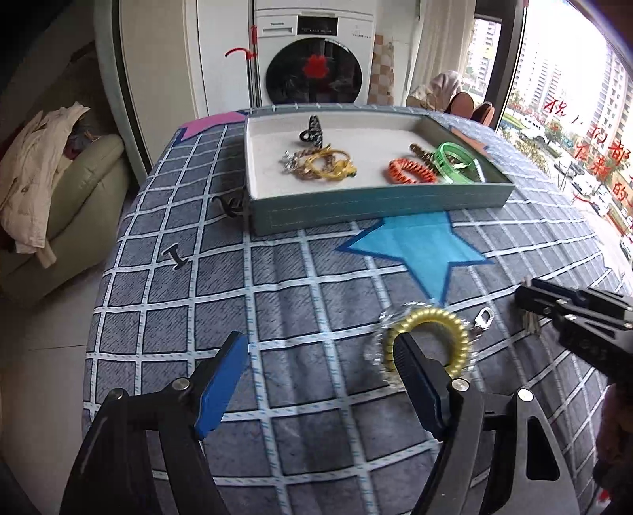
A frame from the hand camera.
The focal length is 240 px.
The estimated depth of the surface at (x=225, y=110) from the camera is 39.1 inches.
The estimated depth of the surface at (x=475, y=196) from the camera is 8.0 inches.
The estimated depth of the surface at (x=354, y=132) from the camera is 12.1 inches.
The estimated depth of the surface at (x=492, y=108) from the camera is 25.8 inches.
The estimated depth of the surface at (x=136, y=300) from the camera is 5.8 inches.
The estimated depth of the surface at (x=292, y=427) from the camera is 4.2 inches.
